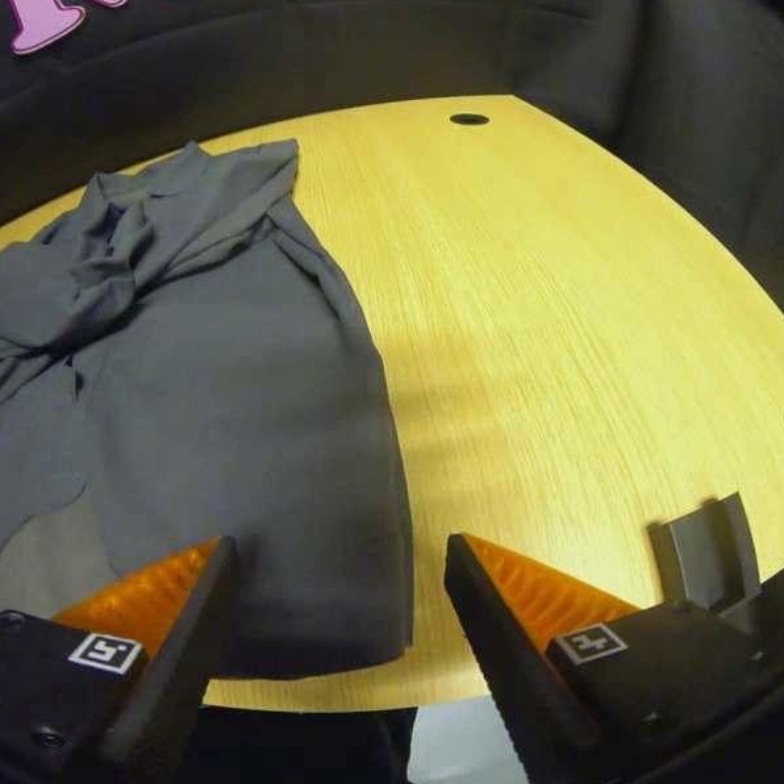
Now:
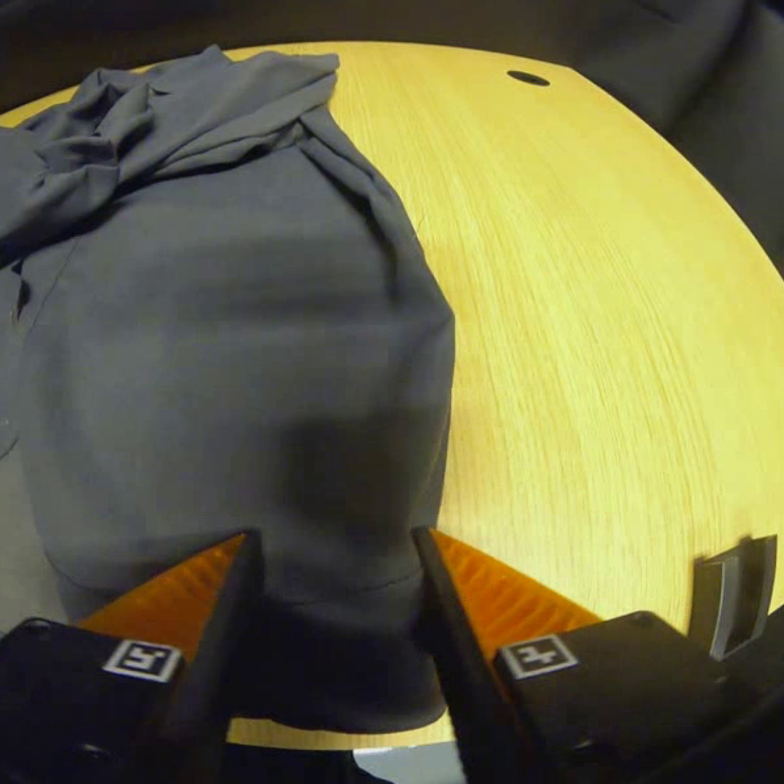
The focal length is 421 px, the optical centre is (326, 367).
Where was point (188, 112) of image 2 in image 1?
[179, 222]
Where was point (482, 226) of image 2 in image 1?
[417, 279]
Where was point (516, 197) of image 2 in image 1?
[447, 246]
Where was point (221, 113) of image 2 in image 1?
[203, 220]
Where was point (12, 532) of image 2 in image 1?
[87, 550]
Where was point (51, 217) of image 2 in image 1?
[90, 321]
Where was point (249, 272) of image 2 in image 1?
[241, 348]
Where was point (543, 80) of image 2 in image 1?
[484, 118]
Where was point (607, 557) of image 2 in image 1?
[546, 527]
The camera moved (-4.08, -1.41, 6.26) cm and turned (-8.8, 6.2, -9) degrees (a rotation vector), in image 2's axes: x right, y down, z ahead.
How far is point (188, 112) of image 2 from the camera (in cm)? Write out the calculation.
Same point in image 1: (179, 222)
Lens distortion: too large to triangulate
Depth ≈ 23.2 cm
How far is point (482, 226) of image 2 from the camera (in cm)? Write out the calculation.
Same point in image 1: (417, 279)
Lens distortion: too large to triangulate
Depth ≈ 21.3 cm
